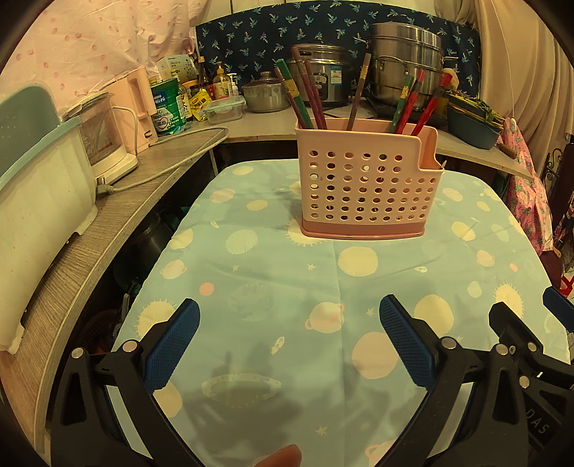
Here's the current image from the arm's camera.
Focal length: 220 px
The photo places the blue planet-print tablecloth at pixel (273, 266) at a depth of 27.0 cm.
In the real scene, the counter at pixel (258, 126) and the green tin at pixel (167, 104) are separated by 33.7 cm, point to point.
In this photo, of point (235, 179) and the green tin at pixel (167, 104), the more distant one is the green tin at pixel (167, 104).
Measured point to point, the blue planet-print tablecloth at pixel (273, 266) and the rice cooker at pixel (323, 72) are 72.3 cm apart.
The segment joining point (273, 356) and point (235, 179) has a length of 35.2 cm.
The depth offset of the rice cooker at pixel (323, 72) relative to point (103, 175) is 26.6 cm.
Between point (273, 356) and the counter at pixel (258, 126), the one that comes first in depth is point (273, 356).
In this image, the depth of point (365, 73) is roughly 20.2 cm.
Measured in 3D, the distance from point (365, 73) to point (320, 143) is 11.6 cm.
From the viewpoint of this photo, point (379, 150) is 20.7 cm away.
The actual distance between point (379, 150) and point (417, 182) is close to 6.9 cm.
